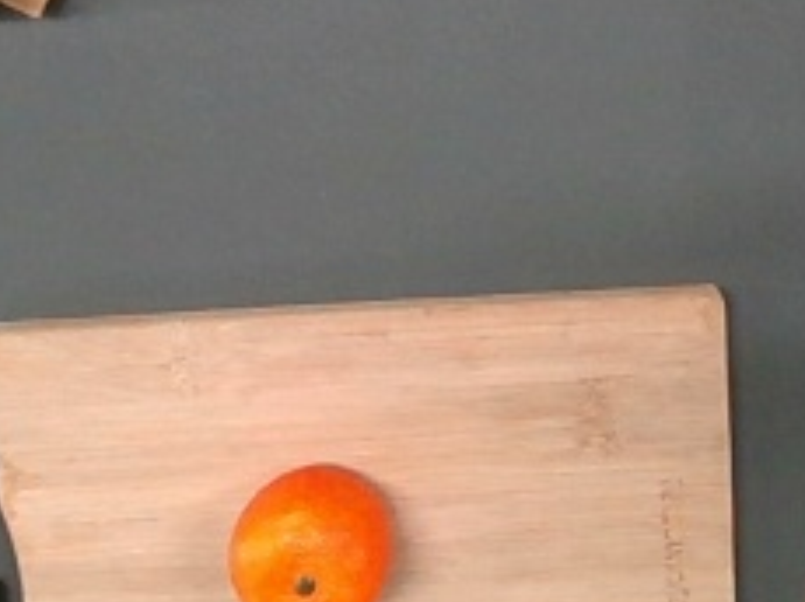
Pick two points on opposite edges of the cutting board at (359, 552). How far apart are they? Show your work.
Physical size ~ 32.5 cm
Opposite edges: (18, 569), (731, 534)
Apparent size = sqrt((731 - 18)**2 + (569 - 534)**2) = 714 px
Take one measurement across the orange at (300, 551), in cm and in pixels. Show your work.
Physical size ~ 6.9 cm
Opposite edges: (229, 551), (393, 551)
Apparent size = 393 - 229 = 164 px
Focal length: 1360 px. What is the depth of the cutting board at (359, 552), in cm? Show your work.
Distance from the camera = focal length * physical size / apparent size = 1360 * 32.5 / 714 = 61.9 cm
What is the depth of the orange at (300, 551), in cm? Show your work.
Distance from the camera = focal length * physical size / apparent size = 1360 * 6.9 / 164 = 57.2 cm
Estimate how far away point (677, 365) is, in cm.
59.2
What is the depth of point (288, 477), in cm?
58.8
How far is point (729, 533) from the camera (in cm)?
60.7
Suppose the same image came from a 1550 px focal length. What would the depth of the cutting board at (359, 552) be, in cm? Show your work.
Distance from the camera = focal length * physical size / apparent size = 1550 * 32.5 / 714 = 70.6 cm
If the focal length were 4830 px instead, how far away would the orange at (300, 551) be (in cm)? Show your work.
Distance from the camera = focal length * physical size / apparent size = 4830 * 6.9 / 164 = 203.2 cm
